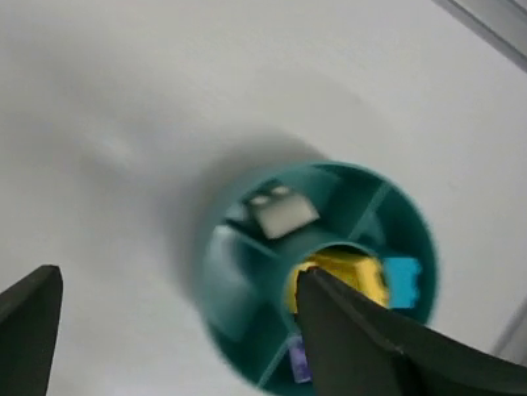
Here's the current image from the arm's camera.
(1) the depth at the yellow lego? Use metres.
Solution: 0.298m
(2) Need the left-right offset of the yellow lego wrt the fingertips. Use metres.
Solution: 0.102m right
